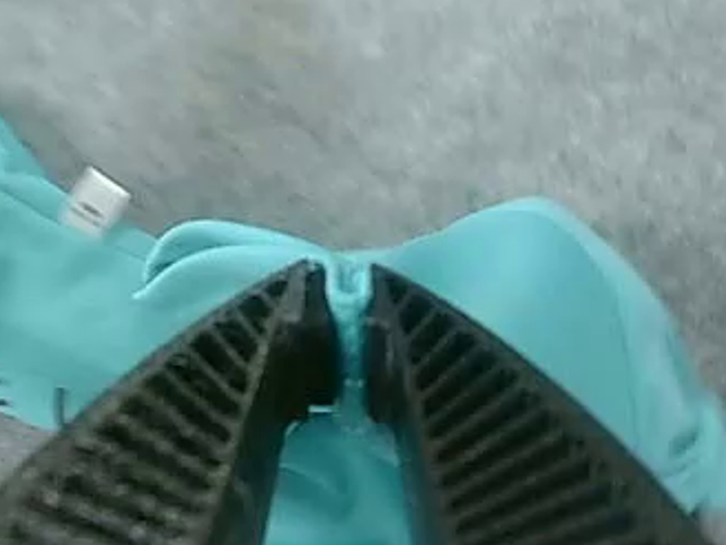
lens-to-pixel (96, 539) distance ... 3.6 in
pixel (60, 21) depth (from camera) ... 14.0 in
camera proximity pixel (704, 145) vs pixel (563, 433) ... pixel (563, 433)
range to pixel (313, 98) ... 13.1 in
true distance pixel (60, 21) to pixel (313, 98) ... 3.9 in
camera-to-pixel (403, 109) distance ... 12.9 in
